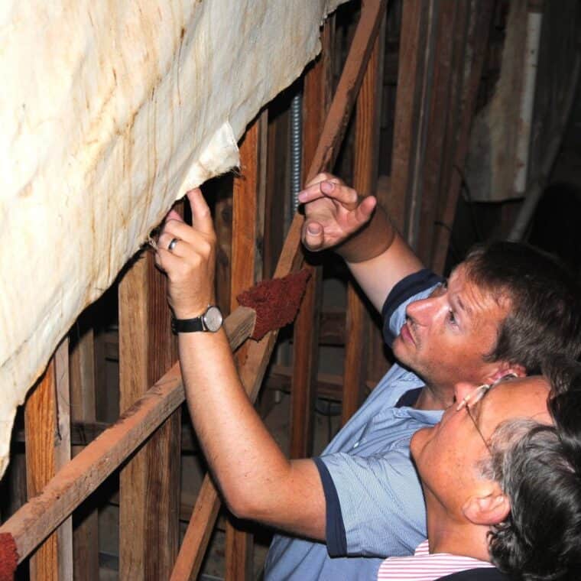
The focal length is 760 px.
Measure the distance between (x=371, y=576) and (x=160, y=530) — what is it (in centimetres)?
57

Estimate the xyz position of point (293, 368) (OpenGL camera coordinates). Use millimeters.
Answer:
(13, -291, -2822)

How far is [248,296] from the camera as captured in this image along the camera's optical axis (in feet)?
7.11

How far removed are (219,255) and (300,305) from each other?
0.66 meters

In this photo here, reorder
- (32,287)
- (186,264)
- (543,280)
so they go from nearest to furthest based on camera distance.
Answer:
(32,287)
(186,264)
(543,280)

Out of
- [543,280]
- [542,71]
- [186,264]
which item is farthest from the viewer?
[542,71]

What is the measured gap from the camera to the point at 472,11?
4.04m

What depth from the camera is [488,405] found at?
1.56 meters

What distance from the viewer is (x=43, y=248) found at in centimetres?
122

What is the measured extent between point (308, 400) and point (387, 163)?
265cm

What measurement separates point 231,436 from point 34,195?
0.74m

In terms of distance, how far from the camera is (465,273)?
2057 mm

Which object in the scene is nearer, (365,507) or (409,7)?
(365,507)

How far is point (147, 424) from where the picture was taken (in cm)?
171

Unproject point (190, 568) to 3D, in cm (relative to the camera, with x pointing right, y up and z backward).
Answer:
(-27, -75, -204)

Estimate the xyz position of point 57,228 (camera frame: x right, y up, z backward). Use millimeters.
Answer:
(-380, 101, -1242)

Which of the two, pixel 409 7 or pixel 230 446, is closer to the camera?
pixel 230 446

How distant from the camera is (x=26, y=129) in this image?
1.11 metres

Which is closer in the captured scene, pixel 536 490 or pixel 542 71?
pixel 536 490

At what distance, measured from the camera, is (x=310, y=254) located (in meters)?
2.56

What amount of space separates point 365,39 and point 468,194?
3.18 metres

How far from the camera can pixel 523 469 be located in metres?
1.43

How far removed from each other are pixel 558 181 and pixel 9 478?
18.1 ft
